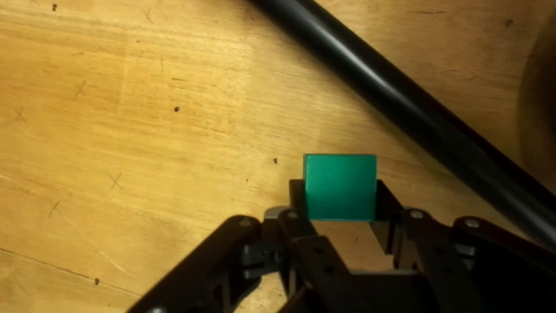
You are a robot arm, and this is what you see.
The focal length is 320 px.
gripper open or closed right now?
Closed around a green block.
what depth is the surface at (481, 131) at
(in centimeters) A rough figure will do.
22 centimeters
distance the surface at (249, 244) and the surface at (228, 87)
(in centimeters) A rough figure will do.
16 centimeters
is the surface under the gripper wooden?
Yes, it's wood.
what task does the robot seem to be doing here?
It seems to be picking up or placing a small green block on a wooden table.
